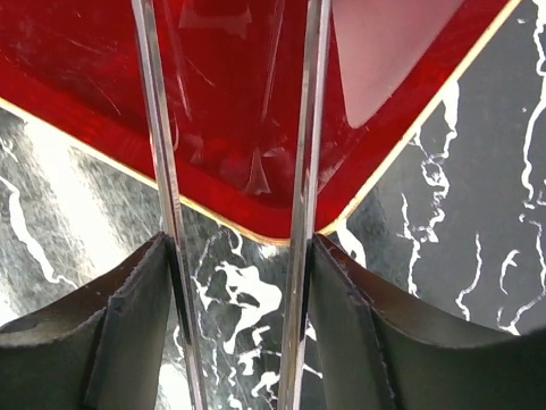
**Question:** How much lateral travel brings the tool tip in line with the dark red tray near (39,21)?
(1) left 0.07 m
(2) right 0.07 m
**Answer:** 1

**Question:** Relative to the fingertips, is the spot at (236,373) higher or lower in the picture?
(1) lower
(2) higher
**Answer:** 1

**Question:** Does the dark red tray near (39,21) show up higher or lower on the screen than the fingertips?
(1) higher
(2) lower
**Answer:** 1

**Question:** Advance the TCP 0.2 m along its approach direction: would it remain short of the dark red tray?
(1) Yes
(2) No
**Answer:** 2

